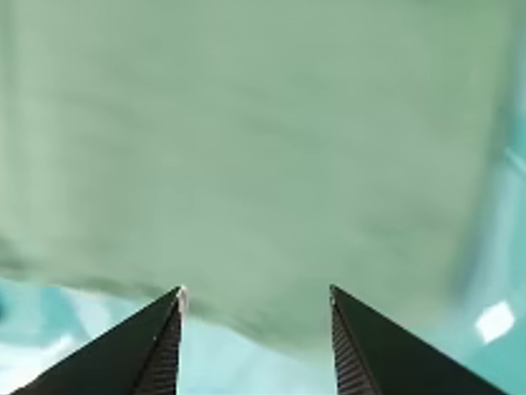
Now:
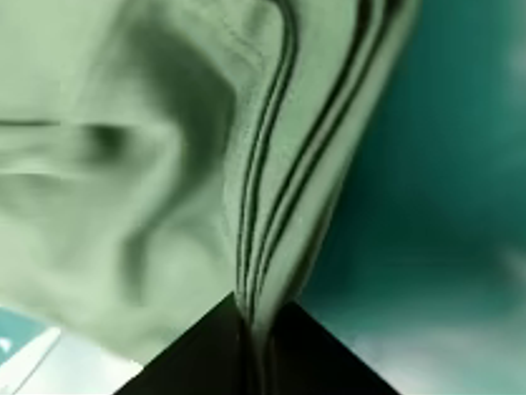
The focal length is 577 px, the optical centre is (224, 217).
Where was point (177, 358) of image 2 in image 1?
on the gripper
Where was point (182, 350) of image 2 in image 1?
on the gripper
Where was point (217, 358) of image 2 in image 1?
on the gripper
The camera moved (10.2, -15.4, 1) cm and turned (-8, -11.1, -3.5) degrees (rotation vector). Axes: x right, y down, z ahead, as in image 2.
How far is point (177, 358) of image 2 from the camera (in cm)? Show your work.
In image 1: it moves with the camera, so can't triangulate
Estimated depth ~ 11.9 cm
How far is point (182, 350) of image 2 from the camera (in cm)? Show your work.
In image 1: it moves with the camera, so can't triangulate
Estimated depth ~ 12.3 cm
